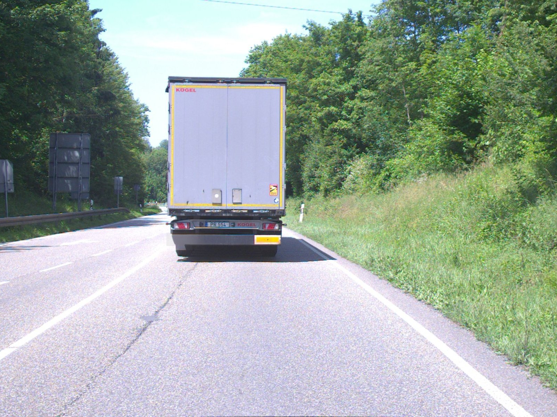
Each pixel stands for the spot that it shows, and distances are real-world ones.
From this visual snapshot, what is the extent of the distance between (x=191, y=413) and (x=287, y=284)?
37.6ft

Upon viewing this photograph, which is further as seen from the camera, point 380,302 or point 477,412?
point 380,302

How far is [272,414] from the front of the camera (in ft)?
26.5

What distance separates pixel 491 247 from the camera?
22414mm

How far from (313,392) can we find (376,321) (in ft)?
15.8

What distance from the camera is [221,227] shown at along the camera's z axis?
2524 cm

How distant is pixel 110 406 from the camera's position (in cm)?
835

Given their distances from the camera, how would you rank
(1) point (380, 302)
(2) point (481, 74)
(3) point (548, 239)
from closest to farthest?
(1) point (380, 302)
(3) point (548, 239)
(2) point (481, 74)

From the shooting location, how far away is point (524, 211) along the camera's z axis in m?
22.5

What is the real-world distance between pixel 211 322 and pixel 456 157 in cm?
3105

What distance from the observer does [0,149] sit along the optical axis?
177 feet

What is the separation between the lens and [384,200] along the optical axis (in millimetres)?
51262

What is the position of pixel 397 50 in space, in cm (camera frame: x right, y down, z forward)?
(683, -904, 6836)

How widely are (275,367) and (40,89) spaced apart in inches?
2000

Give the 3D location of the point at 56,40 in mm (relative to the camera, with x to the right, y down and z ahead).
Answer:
(-11215, -8463, 60217)

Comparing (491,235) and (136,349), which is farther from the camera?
(491,235)

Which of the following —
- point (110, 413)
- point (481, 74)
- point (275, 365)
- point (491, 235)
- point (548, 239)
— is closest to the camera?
point (110, 413)

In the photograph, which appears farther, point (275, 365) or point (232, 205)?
point (232, 205)

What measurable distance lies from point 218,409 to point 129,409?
2.02ft

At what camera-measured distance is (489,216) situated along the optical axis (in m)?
25.2

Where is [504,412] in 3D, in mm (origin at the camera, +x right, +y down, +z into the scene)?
(1550, 1396, 8190)

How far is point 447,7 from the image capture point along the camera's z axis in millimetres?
59404

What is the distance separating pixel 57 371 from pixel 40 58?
48.9m
